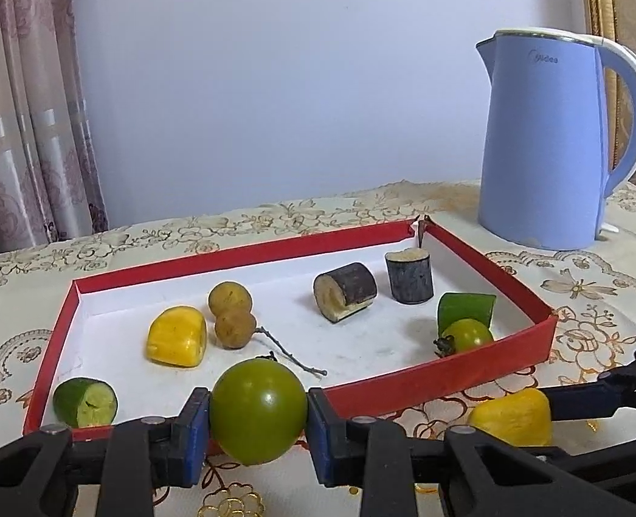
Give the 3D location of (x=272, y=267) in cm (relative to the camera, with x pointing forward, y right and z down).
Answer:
(38.4, -3.8, 0.8)

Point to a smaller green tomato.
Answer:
(466, 337)

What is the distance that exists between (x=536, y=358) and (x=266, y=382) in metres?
0.21

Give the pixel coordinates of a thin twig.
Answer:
(292, 354)

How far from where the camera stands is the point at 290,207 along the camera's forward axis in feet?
1.92

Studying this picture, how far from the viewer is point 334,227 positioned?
50.9 cm

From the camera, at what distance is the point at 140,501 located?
0.207 feet

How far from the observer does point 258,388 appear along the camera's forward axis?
12.9 centimetres

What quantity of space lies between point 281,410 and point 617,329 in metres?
0.30

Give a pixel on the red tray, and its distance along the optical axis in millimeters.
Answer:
[475,372], 246 millimeters

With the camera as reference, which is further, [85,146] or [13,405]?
[85,146]

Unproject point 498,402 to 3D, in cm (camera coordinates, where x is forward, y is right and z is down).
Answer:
(20.9, 9.3, 7.0)

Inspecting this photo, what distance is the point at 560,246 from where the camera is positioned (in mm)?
443

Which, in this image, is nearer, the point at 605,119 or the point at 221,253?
the point at 221,253

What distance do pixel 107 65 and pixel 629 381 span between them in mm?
1288

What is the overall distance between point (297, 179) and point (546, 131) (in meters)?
0.82

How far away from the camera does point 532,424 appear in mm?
198

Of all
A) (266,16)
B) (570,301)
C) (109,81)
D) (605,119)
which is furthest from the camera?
(109,81)

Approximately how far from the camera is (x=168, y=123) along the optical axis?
3.715ft

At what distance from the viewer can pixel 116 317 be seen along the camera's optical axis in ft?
1.11
